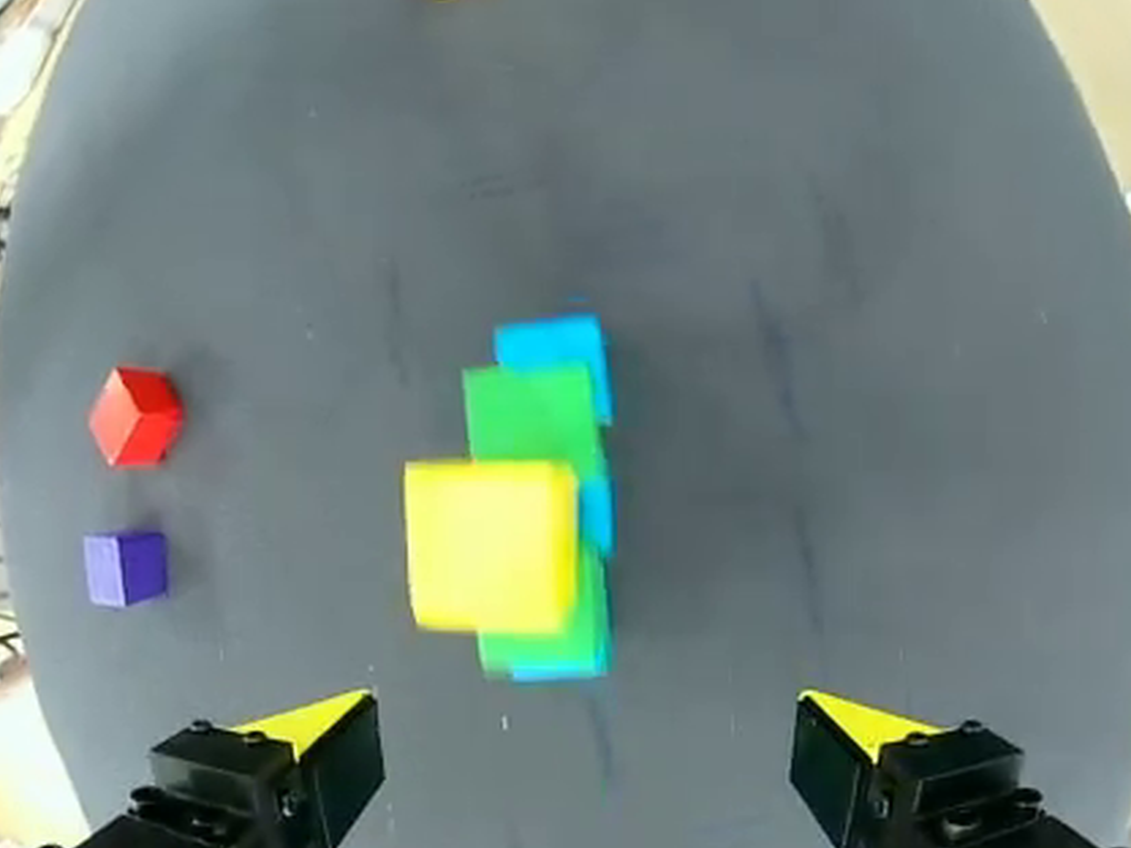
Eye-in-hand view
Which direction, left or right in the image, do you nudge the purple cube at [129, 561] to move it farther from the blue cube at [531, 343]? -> Left
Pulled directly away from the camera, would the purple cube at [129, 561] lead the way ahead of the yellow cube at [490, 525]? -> Yes
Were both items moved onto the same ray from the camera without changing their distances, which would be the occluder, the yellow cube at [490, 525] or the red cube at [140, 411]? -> The yellow cube
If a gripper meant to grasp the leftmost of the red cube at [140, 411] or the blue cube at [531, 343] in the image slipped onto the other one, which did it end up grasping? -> The blue cube
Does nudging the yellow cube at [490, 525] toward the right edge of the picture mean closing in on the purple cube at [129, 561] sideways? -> No
